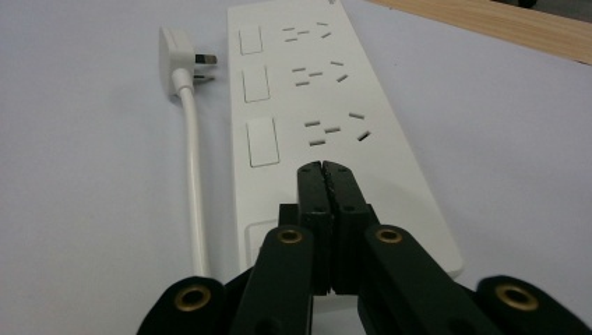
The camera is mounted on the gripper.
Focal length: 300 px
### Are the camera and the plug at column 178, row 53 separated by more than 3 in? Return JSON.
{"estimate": true}

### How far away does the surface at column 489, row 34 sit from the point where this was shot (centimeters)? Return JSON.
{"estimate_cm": 26.1}

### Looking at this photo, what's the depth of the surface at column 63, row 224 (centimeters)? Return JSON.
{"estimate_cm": 16.0}

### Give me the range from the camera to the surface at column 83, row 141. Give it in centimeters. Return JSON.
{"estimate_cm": 19.4}

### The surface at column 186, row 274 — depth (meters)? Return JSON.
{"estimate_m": 0.141}

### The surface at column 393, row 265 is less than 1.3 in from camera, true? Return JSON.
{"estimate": false}

